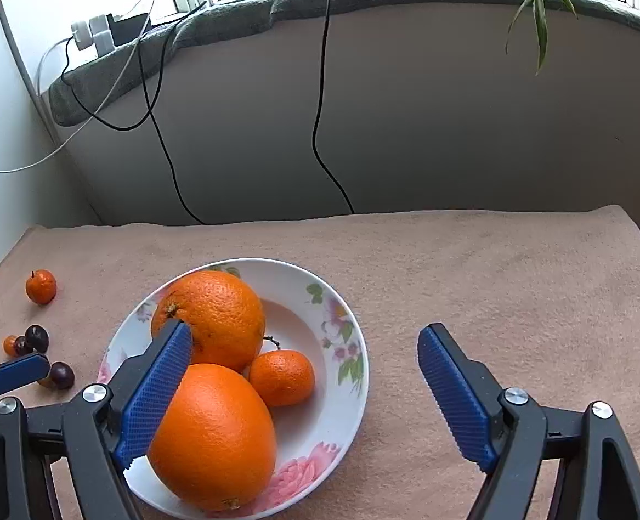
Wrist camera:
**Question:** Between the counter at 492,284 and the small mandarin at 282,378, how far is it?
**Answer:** about 16.1 centimetres

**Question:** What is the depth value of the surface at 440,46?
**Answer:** about 28.9 centimetres

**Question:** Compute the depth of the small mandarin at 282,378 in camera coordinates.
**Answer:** about 16.9 centimetres

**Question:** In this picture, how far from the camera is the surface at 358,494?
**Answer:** about 14.9 centimetres

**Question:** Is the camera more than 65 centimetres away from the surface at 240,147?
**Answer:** no

